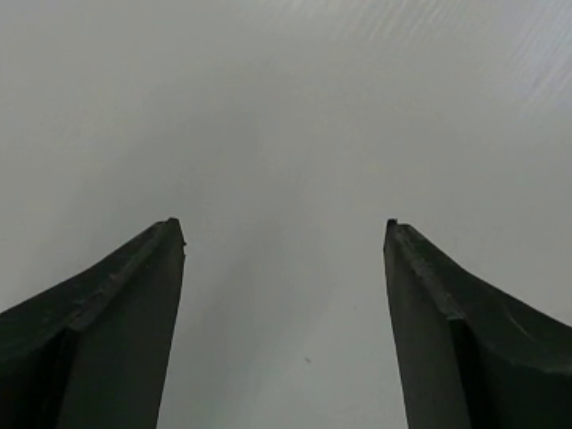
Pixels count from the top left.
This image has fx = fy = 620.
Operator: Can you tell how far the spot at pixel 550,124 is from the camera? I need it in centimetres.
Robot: In camera coordinates, the spot at pixel 550,124 has a depth of 31.7 centimeters.
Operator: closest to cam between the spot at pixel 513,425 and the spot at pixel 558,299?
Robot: For the spot at pixel 513,425 versus the spot at pixel 558,299, closer to the camera is the spot at pixel 513,425.
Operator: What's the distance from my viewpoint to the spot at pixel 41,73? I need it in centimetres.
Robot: The scene depth at the spot at pixel 41,73 is 29.9 centimeters.
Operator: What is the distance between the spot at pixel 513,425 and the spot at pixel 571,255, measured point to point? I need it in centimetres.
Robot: Measured in 3D, the distance from the spot at pixel 513,425 to the spot at pixel 571,255 is 31.0 centimeters.
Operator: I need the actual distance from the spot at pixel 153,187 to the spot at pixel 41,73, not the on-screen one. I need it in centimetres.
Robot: A straight line from the spot at pixel 153,187 to the spot at pixel 41,73 would be 7.8 centimeters long.
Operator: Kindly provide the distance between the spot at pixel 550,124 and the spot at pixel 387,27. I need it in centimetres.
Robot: In the real scene, the spot at pixel 550,124 and the spot at pixel 387,27 are separated by 10.2 centimeters, point to point.
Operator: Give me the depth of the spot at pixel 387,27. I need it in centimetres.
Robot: The spot at pixel 387,27 has a depth from the camera of 29.9 centimeters.
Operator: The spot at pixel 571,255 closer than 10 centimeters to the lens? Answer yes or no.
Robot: no
